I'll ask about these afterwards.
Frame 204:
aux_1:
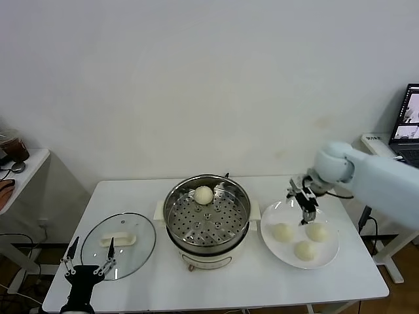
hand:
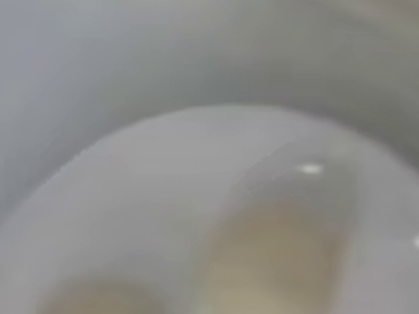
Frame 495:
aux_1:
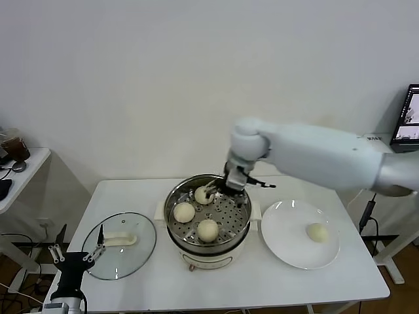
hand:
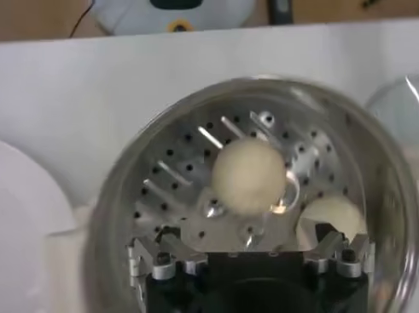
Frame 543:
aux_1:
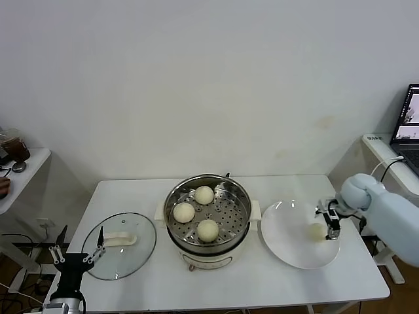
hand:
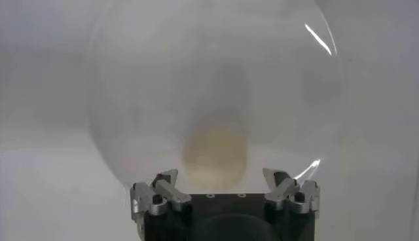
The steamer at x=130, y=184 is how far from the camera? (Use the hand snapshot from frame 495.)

273 millimeters

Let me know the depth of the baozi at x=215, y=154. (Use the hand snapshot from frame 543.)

276 millimeters

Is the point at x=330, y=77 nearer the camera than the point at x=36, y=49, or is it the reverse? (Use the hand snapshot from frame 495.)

the point at x=36, y=49

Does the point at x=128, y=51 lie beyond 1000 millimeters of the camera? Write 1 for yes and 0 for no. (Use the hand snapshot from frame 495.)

0

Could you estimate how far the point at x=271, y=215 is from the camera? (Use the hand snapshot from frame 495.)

300 millimeters

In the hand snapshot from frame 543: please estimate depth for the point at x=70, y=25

238 millimeters

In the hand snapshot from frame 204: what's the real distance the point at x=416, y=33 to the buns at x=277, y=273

167 millimeters

